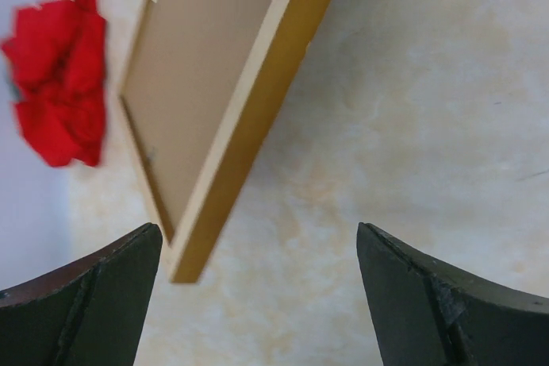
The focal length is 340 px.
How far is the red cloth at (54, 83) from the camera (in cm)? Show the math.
Actual size ≈ 13.1 cm
Edge pixels: (14, 83), (103, 83)
Apparent size = 103 - 14 = 89 px
Distance = focal length * actual size / apparent size = 340 * 13.1 / 89 = 50.0 cm
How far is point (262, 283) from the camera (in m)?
0.34
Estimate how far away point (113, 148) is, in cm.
49.0
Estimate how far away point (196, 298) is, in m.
0.40
